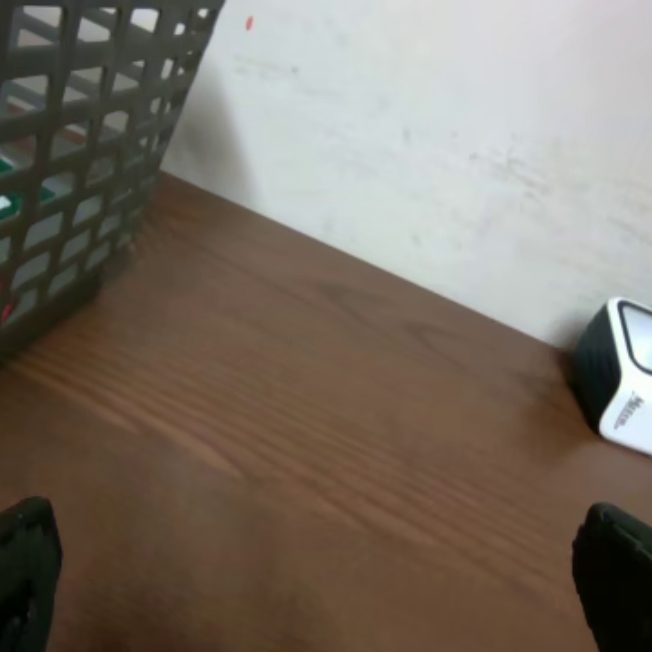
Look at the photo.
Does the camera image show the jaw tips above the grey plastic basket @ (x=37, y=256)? No.
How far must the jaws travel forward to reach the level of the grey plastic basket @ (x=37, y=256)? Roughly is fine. Approximately 8 in.
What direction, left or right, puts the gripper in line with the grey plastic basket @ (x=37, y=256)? Left.
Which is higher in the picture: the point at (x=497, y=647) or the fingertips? The fingertips.
